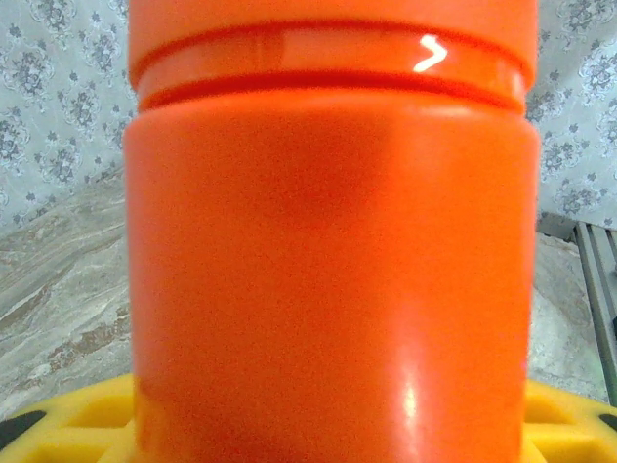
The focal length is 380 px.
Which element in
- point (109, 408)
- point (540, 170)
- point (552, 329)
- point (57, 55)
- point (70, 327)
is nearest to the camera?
point (109, 408)

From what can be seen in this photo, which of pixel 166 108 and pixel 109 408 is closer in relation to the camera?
pixel 166 108

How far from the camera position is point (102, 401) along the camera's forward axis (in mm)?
71

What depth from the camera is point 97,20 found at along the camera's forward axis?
53.2 cm

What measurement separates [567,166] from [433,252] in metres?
0.684

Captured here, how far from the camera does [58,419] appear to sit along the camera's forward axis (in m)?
0.064

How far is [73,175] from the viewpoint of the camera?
57.1 centimetres

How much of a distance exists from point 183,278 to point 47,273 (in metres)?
0.484

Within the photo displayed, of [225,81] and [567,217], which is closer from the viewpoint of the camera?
[225,81]

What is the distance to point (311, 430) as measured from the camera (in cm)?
4.8

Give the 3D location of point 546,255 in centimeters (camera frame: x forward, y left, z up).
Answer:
(55.3, -34.9, -3.5)

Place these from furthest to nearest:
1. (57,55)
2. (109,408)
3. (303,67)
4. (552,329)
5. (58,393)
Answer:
(57,55)
(552,329)
(58,393)
(109,408)
(303,67)

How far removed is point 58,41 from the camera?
49.0 cm

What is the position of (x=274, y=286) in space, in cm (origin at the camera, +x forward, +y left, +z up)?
(4.6, 0.4, -0.7)

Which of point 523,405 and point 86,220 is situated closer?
point 523,405

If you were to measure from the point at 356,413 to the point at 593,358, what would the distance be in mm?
501

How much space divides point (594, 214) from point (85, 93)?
811 millimetres

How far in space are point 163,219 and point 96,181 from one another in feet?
2.132

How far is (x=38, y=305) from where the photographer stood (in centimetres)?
40.5

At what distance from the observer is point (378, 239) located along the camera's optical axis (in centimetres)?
4.5

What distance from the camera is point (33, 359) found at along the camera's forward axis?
35.8cm

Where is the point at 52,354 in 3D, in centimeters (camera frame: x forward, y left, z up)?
(36.4, 24.4, -11.7)

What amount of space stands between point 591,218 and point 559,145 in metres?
0.143
